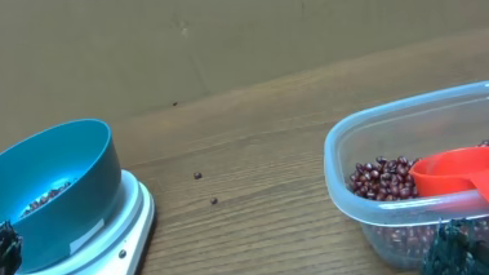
Should you shift left or right to be lined up with the blue bowl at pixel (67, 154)?
=> left
How far off is the blue bowl from whoever took this picture? (Unit: cm)
=> 46.2 centimeters
